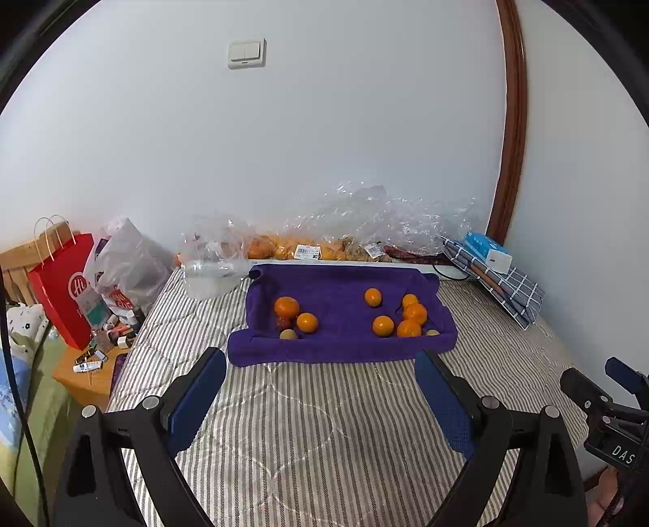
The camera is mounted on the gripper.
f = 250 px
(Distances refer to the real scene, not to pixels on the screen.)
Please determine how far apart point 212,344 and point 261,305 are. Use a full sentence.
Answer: Going straight from point 212,344 to point 261,305 covers 10.6 centimeters.
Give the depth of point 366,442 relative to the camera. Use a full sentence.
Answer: Point 366,442 has a depth from the camera of 24.5 centimeters.
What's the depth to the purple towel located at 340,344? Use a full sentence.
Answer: Seen from the camera, the purple towel located at 340,344 lies at a depth of 33.7 centimeters.
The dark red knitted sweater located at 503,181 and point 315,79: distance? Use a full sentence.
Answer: I can't answer that: there isn't a dark red knitted sweater in the photo.
